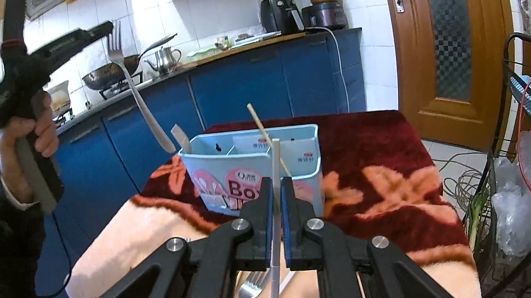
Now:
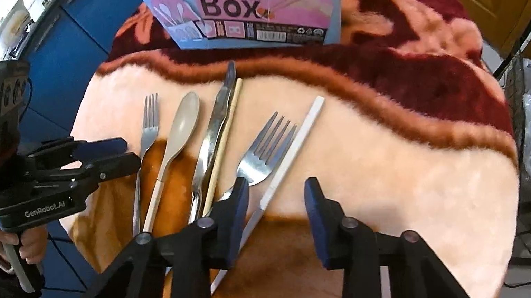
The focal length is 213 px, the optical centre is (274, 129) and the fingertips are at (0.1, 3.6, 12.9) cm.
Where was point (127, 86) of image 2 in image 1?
[162, 224]
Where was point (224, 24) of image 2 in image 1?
[243, 202]
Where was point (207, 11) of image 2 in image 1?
[232, 192]
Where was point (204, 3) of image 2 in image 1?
[231, 187]
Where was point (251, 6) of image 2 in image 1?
[261, 194]
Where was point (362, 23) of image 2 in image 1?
[340, 197]
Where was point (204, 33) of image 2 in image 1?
[228, 205]
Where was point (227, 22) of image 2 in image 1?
[245, 201]
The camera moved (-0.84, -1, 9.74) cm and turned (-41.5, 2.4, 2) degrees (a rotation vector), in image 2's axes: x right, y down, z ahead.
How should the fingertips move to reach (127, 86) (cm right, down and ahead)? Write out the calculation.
Match in image 1: (162, 224)
Lens distortion: too large to triangulate
Depth by eye ≈ 22.2 cm
Right of the camera ≈ -19.0 cm
Down from the camera ≈ -5.6 cm
From the fingertips = (right, down, depth) - fingertips = (-19.0, -5.6, 22.2) - (0.1, 3.6, 12.9) = (-19.1, -9.2, 9.3) cm
Between the fingers? no
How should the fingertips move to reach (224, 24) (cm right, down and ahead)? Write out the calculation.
Match in image 1: (243, 202)
Lens distortion: too large to triangulate
Depth by eye ≈ 17.1 cm
Right of the camera ≈ -4.5 cm
Down from the camera ≈ -9.5 cm
From the fingertips = (right, down, depth) - fingertips = (-4.5, -9.5, 17.1) - (0.1, 3.6, 12.9) = (-4.6, -13.1, 4.2) cm
Between the fingers? no
